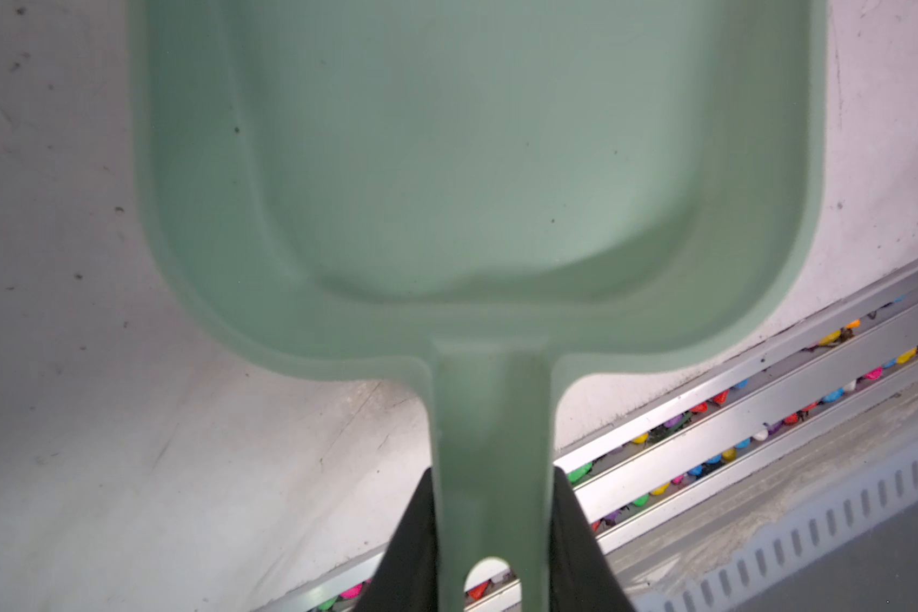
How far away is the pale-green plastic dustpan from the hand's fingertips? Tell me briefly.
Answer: Something like 7.8 cm.
